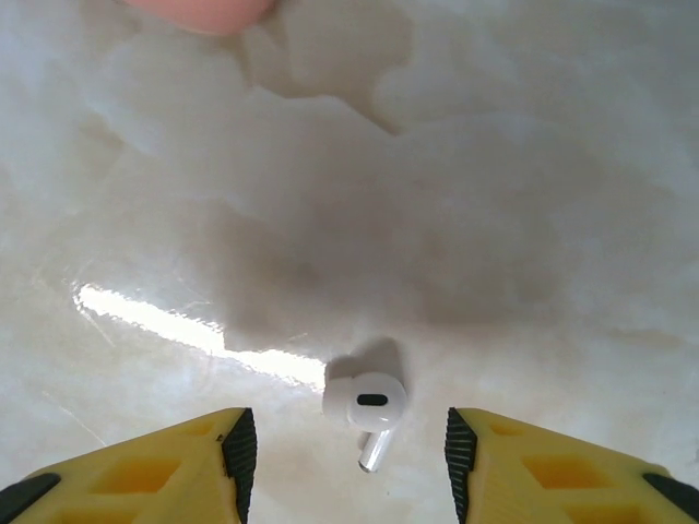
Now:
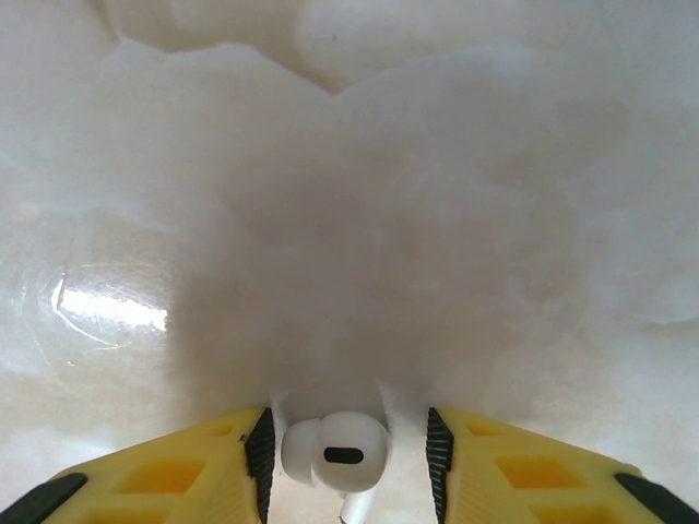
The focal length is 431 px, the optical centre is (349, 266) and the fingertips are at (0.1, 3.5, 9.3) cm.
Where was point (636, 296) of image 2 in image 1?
[604, 306]
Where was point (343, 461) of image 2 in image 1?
[372, 403]
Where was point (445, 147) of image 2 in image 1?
[467, 181]
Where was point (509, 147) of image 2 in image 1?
[514, 185]
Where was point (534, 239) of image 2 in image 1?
[528, 255]
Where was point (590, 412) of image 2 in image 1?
[566, 397]
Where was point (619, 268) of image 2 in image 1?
[592, 283]
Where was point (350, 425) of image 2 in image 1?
[378, 382]
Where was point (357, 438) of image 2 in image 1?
[383, 392]
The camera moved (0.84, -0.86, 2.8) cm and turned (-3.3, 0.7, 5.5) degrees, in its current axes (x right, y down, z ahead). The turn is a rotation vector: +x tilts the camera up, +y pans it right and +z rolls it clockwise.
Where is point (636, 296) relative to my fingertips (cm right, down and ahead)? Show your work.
Match in image 1: (604, 306)
Lens distortion: small
Corrected for the turn = (604, 306) rotated by (3.3, -0.7, -5.5) degrees = (598, 257)
Shift in y = 257 - 296 = -39 px
Pixels from centre = 257 - 266 = -9 px
Depth = (focal length * move down - pixels from centre * move ahead) / shift = (431 * (-0.86) - (-9) * 2.8) / (-39) = (-370.66 - (-25.2)) / (-39) = -345.46 / (-39) = 8.9 cm
Right of the camera = (x - centre x) * depth / focal length = (636 - 349) * 8.9 / 431 = 5.9 cm
Down from the camera = (y - centre y) * depth / focal length = (296 - 266) * 8.9 / 431 = 0.6 cm
From the fingertips = (right, down, depth) - fingertips = (5.9, 0.6, 8.9) - (0.1, 3.5, 9.3) = (5.8, -2.9, -0.4) cm
Would closing now pinch that exact spot? no
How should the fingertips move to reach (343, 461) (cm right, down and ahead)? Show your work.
Match in image 1: (372, 403)
Lens distortion: small
Corrected for the turn = (372, 403) rotated by (3.3, -0.7, -5.5) degrees = (378, 374)
Shift in y = 374 - 461 = -87 px
Pixels from centre = 374 - 266 = 108 px
Depth = (focal length * move down - pixels from centre * move ahead) / shift = (431 * (-0.86) - 108 * 2.8) / (-87) = (-370.66 - 302.4) / (-87) = -673.06 / (-87) = 7.7 cm
Right of the camera = (x - centre x) * depth / focal length = (343 - 349) * 7.7 / 431 = -0.1 cm
Down from the camera = (y - centre y) * depth / focal length = (461 - 266) * 7.7 / 431 = 3.5 cm
From the fingertips = (right, down, depth) - fingertips = (-0.1, 3.5, 7.7) - (0.1, 3.5, 9.3) = (-0.2, 0.0, -1.6) cm
Would closing now pinch that exact spot? yes
